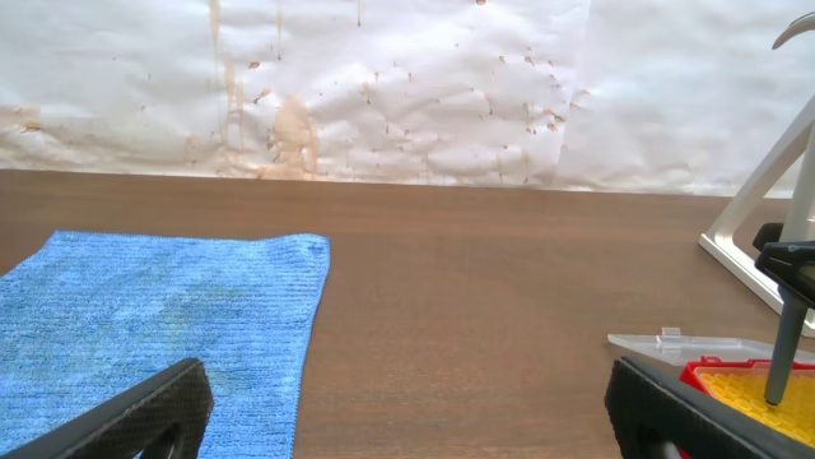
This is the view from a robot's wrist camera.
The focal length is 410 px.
| fingertips → the cloth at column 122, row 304 | 35.3 centimeters |
